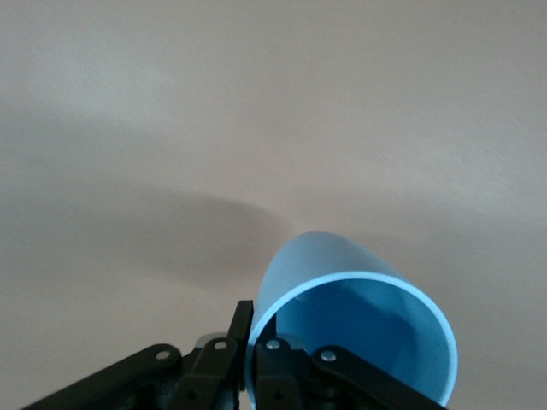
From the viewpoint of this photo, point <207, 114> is 26.8 cm away.
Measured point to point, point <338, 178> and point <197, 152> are 11.9 cm apart.
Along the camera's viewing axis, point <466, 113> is 27.1 cm out.
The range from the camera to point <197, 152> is 27.2 cm.
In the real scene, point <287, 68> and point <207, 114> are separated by 7.4 cm, point to point.
